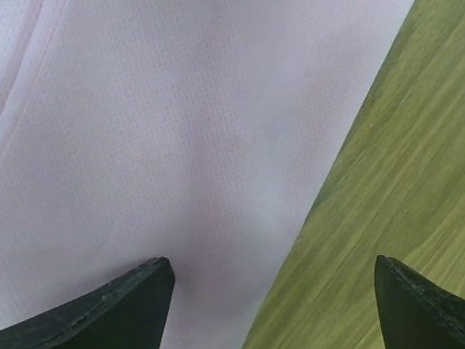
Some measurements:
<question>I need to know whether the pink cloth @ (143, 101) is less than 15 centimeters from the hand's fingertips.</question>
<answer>yes</answer>
